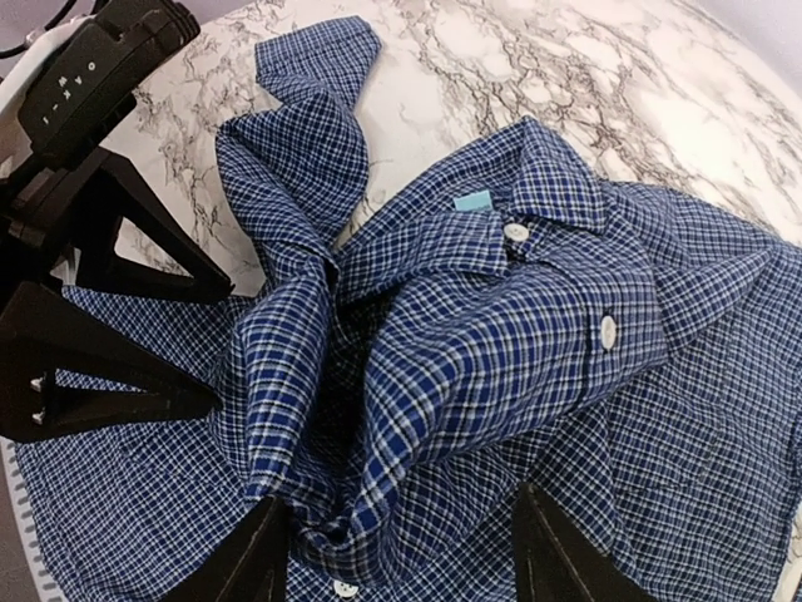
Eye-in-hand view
Operator: Of the right or left border of the picture, which does the garment at pixel (585, 337) sit nearer to?
Robot: right
Operator: Nudging the white button at pixel (608, 325) sideways with fingers on its right side in the camera's view: away from the gripper or toward the gripper?
Robot: toward the gripper
